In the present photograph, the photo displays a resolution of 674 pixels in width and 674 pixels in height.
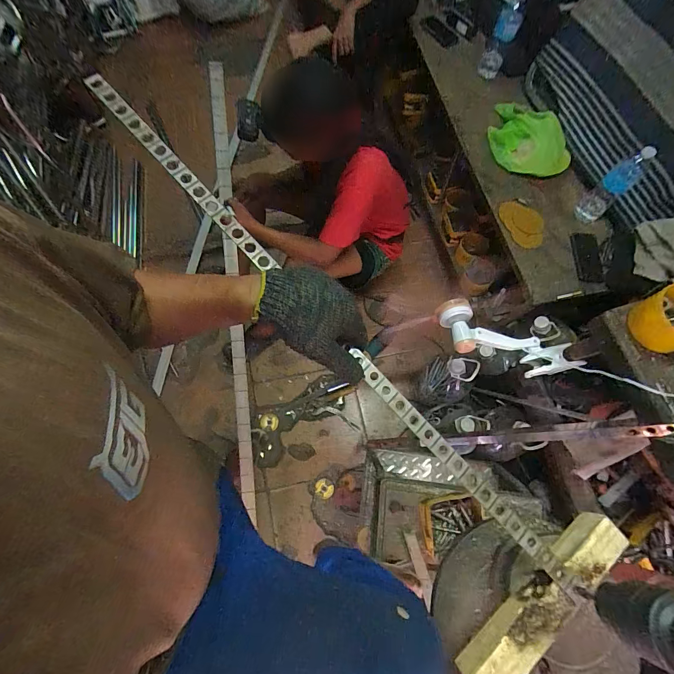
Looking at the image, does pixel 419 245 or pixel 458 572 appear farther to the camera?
pixel 419 245

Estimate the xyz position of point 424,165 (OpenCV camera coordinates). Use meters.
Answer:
(0.332, -0.652, 1.352)

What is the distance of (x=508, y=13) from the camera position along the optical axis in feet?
3.313

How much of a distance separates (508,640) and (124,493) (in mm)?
395

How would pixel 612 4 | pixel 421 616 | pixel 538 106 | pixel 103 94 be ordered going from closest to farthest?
pixel 103 94 → pixel 421 616 → pixel 612 4 → pixel 538 106

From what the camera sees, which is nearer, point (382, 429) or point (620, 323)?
point (620, 323)

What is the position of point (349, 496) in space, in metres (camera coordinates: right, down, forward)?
(0.045, 0.567, 1.267)

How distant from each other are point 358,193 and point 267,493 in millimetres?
1032

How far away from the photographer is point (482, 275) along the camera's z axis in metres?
1.266

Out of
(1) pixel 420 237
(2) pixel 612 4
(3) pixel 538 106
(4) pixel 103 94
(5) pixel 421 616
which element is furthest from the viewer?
(1) pixel 420 237

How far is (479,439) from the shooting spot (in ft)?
3.006

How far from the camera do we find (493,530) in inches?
18.51

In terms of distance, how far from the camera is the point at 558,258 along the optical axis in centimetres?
112.9

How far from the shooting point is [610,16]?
0.926m

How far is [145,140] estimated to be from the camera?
0.397 meters

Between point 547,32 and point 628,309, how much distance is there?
2.981 feet

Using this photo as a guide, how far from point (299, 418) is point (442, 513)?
0.686m

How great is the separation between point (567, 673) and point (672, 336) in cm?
56.4

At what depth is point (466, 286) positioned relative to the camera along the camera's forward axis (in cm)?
133.3

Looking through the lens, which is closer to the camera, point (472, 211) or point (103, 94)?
point (103, 94)

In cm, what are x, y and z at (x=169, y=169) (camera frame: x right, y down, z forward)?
(-18.6, -18.6, 39.7)

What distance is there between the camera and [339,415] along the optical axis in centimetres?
136.3

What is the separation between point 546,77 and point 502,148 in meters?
0.248
